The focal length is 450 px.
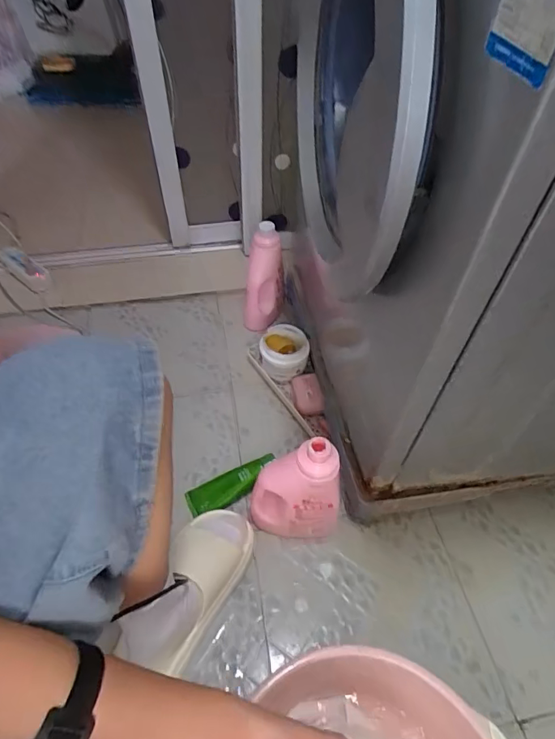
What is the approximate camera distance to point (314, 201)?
105.5 cm

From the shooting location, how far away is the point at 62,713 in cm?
31.9

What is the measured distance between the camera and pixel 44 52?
1.75m

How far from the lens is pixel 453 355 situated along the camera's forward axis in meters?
0.44

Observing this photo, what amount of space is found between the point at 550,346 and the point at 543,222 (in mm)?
163

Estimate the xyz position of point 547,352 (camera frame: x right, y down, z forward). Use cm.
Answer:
(26.7, -1.7, 44.3)

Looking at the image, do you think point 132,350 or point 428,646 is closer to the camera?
point 132,350

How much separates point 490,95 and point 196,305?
83.3 centimetres

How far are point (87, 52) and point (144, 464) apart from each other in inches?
76.28

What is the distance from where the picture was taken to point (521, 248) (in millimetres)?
334

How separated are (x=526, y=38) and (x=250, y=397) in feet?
2.45

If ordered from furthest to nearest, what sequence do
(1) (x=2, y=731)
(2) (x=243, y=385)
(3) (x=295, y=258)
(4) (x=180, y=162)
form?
(3) (x=295, y=258)
(4) (x=180, y=162)
(2) (x=243, y=385)
(1) (x=2, y=731)

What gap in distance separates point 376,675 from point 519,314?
0.43m

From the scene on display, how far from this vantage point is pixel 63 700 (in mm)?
320

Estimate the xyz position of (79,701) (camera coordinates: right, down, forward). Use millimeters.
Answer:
(-144, 242, 327)

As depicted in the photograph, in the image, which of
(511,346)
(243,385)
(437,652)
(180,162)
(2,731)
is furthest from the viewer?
(180,162)

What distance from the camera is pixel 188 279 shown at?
1.23m

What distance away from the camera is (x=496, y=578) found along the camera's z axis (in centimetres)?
68.2

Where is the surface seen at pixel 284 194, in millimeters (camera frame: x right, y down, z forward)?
(18, -434, 1114)

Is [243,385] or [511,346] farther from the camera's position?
[243,385]

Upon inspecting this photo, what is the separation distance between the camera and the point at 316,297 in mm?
945

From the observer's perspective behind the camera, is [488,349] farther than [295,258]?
No

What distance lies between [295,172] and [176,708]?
99.3cm
